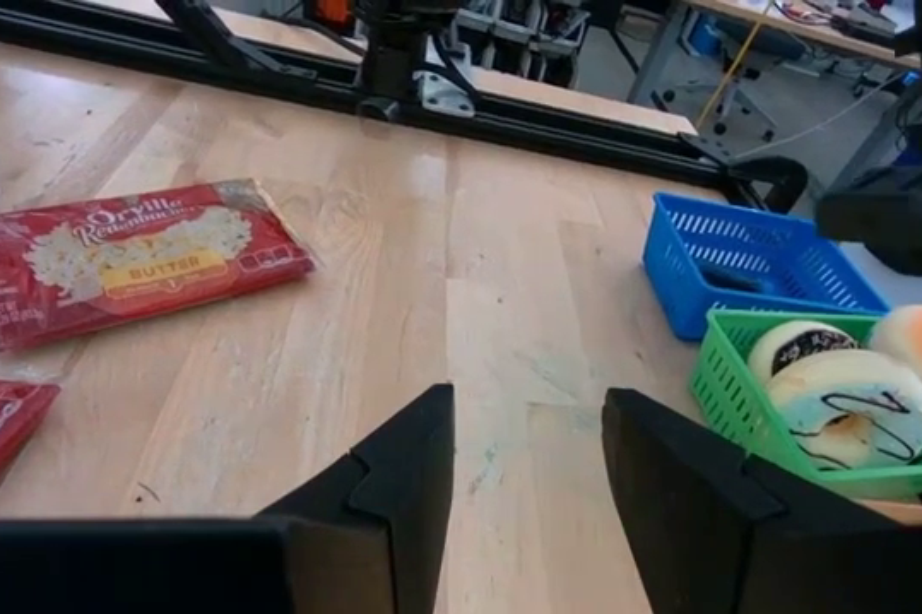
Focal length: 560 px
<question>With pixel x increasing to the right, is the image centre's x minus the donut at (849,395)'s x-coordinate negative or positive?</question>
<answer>negative</answer>
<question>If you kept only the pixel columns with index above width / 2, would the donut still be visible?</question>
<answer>yes</answer>
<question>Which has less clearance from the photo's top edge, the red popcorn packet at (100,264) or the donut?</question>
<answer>the red popcorn packet</answer>
